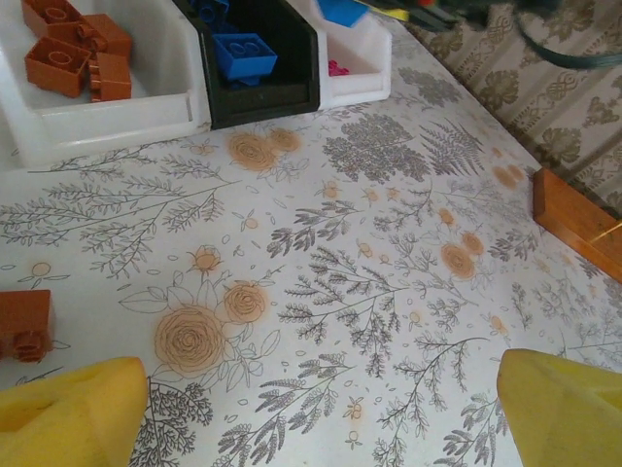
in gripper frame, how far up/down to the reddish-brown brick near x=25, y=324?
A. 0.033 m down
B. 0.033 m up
A
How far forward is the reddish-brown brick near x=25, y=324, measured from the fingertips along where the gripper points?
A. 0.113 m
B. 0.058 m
B
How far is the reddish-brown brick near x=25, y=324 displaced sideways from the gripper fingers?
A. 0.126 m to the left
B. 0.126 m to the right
A
